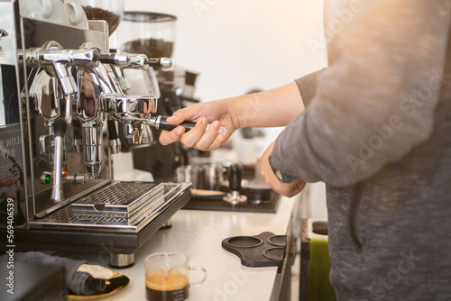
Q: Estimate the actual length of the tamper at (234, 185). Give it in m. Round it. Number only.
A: 0.1
